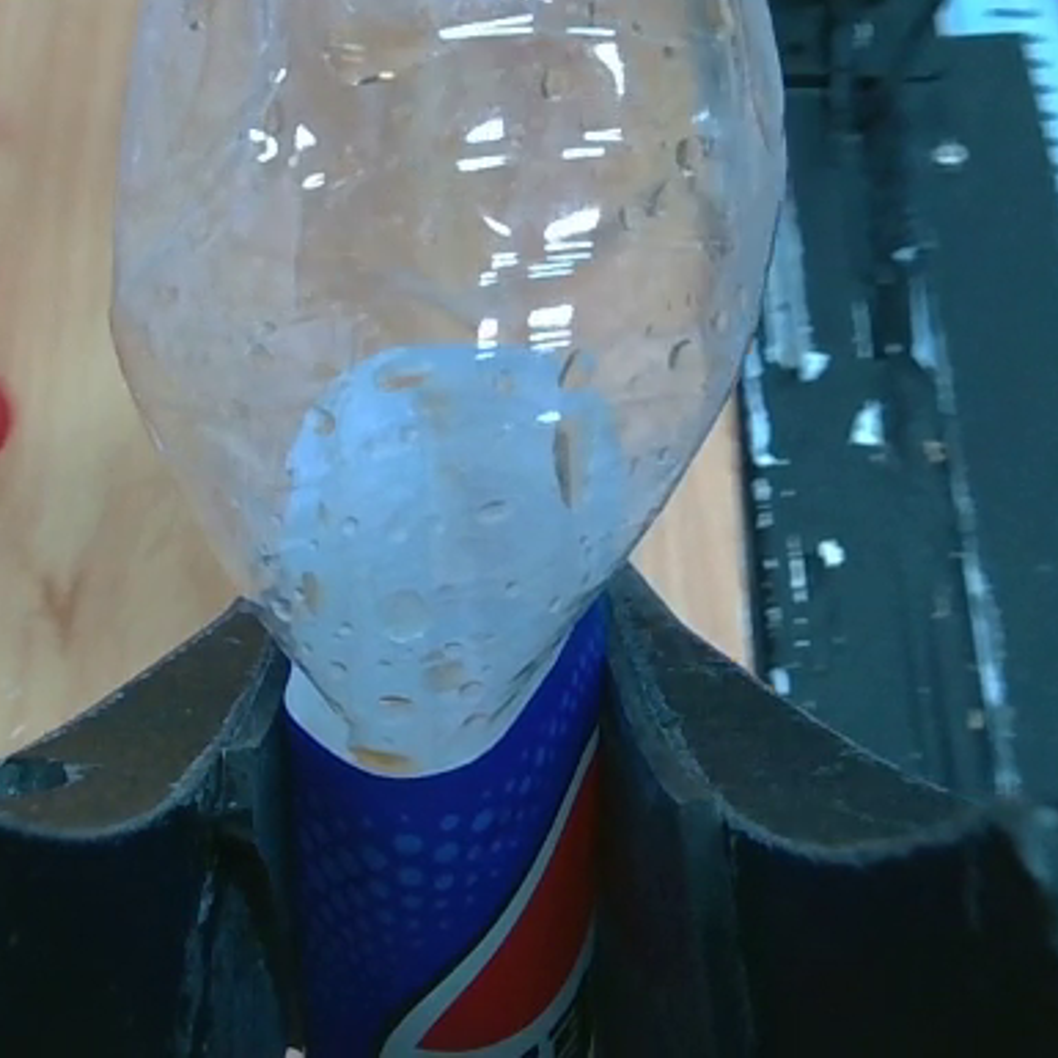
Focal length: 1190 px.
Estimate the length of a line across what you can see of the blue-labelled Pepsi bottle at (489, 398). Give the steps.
Real span ≈ 4.0 cm
Edges: (138, 398), (724, 398)
Apparent span = 724 − 138 = 586 px
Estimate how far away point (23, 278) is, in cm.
38.2
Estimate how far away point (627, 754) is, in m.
0.084
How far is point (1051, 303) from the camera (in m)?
0.391
